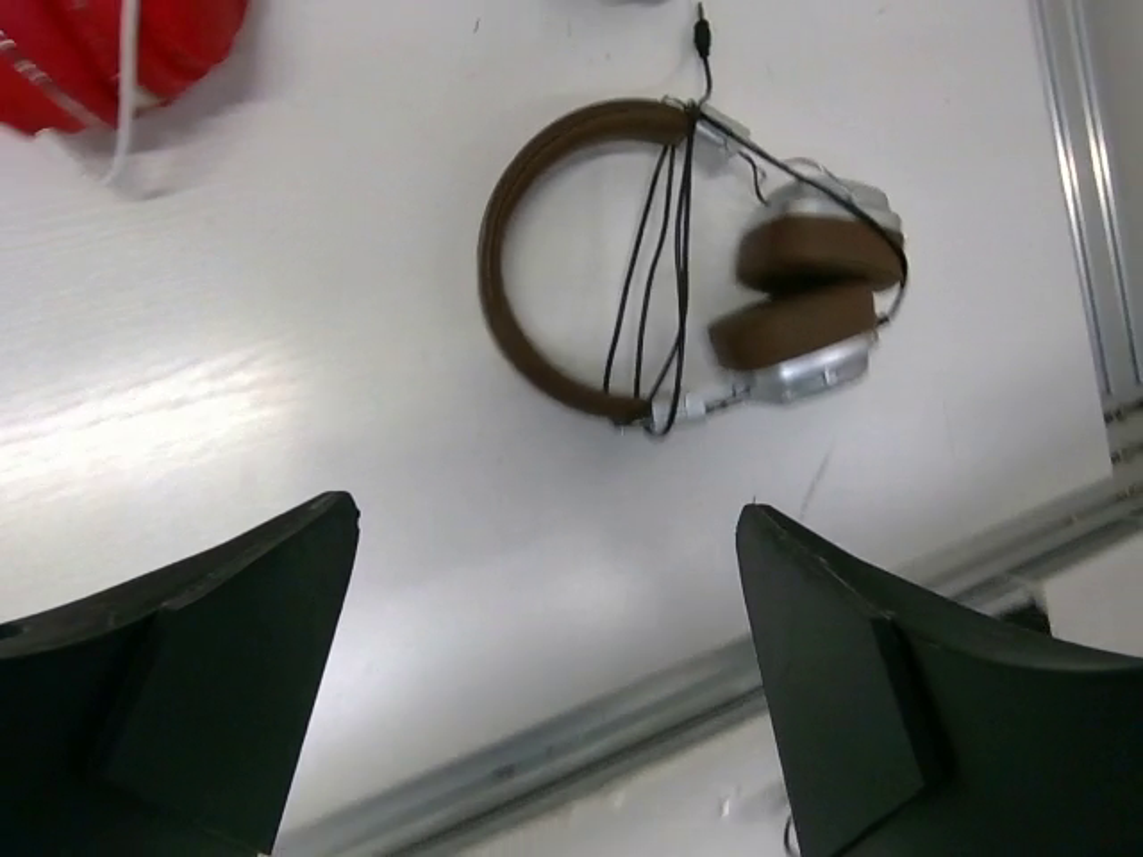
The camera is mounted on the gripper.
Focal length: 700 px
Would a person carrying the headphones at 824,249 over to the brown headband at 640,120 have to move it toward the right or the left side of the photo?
left
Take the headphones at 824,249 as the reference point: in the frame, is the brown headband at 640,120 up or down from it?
up
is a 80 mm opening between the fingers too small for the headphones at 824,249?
yes
